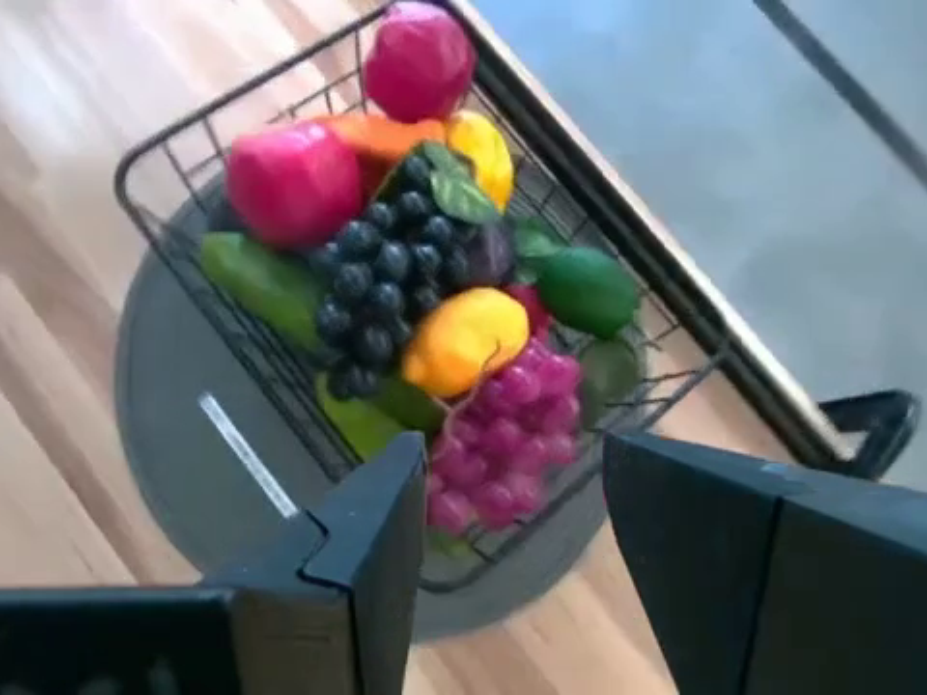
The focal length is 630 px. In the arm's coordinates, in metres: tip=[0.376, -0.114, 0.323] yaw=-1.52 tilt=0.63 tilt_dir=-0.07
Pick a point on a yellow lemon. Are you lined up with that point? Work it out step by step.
Yellow lemon: pixel (466, 334)
Spot straight below the gripper: (445, 496)
Error right in the image ≈ 0.009 m
Error up in the image ≈ 0.078 m
Image right, in the arm's axes = (cos(yaw), sin(yaw)) = (cos(-1.52), sin(-1.52)) = (0.051, -0.999)
Image up, in the arm's axes = (-sin(yaw), cos(yaw)) = (0.999, 0.051)
Move = error right · image right + error up · image up = 0.009 · (0.051, -0.999) + 0.078 · (0.999, 0.051) = (0.078, -0.005) m
New position = tip + move = (0.376, -0.114) + (0.078, -0.005) = (0.454, -0.119) m
Distance to move = √(0.078² + (-0.005)²) = 0.078 m
Lined up (within 0.02 m)? 0.078 ≥ 0.02, so no
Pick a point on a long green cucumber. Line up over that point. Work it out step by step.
Long green cucumber: pixel (265, 290)
Spot straight below the gripper: (445, 496)
Error right in the image ≈ -0.095 m
Error up in the image ≈ 0.105 m
Image right, in the arm's axes = (cos(yaw), sin(yaw)) = (cos(-1.52), sin(-1.52)) = (0.051, -0.999)
Image up, in the arm's axes = (-sin(yaw), cos(yaw)) = (0.999, 0.051)
Move = error right · image right + error up · image up = -0.095 · (0.051, -0.999) + 0.105 · (0.999, 0.051) = (0.100, 0.100) m
New position = tip + move = (0.376, -0.114) + (0.100, 0.100) = (0.476, -0.014) m
Distance to move = √(0.100² + 0.100²) = 0.141 m
Lined up before moving (within 0.02 m)? 0.141 ≥ 0.02, so no
